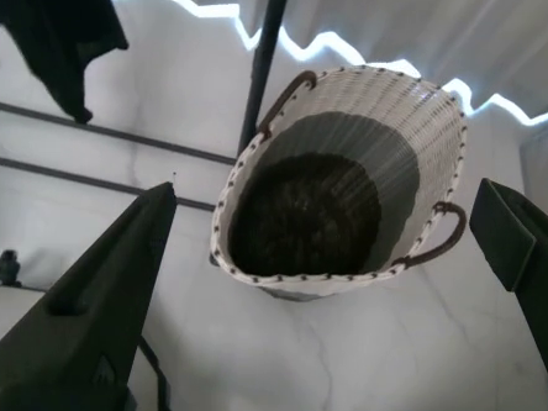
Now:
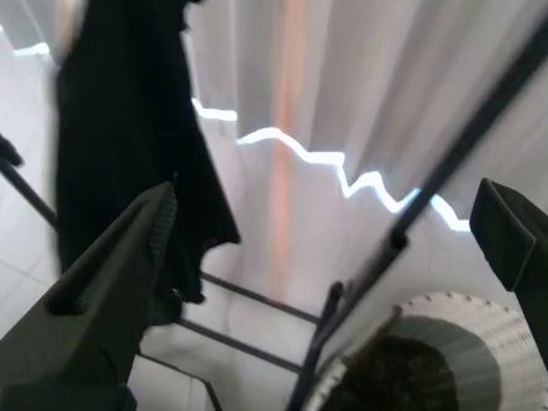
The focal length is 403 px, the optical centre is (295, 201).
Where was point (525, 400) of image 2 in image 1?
[441, 166]
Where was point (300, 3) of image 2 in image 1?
out of view
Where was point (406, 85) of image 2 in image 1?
out of view
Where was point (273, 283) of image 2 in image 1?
[180, 131]
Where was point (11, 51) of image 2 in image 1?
out of view
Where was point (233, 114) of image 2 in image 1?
out of view
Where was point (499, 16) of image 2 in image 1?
out of view
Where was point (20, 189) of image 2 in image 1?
out of view
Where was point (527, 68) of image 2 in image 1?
out of view
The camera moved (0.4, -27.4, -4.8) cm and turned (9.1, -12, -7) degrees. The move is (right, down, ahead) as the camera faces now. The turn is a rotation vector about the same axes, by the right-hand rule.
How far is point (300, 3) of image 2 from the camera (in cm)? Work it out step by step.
In image 1: out of view, so can't triangulate
Estimated depth ≈ 105.1 cm
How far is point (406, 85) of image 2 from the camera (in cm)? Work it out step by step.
In image 1: out of view, so can't triangulate
Estimated depth ≈ 109.4 cm
